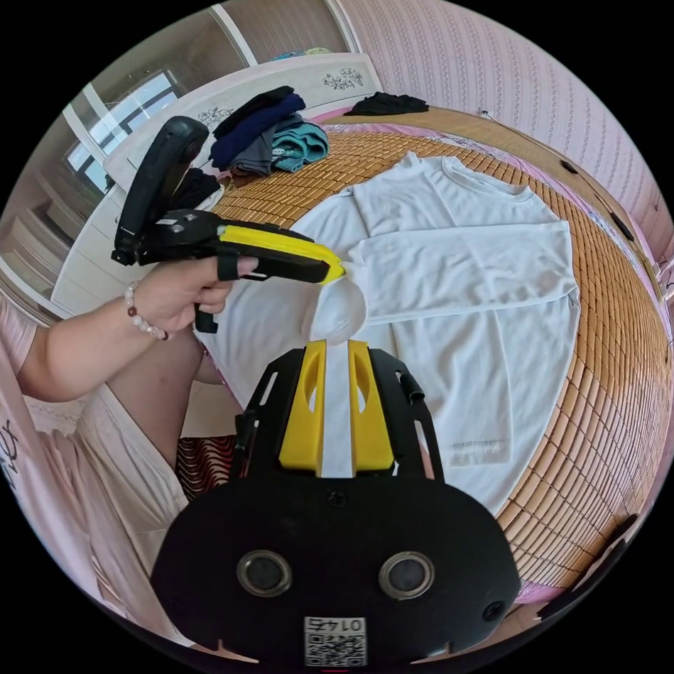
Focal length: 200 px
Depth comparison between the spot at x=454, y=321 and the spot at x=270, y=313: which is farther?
spot at x=270, y=313
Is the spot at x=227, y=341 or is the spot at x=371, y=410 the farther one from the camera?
spot at x=227, y=341
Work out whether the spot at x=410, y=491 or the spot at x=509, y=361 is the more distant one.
spot at x=509, y=361
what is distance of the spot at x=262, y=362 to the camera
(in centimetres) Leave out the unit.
24.3
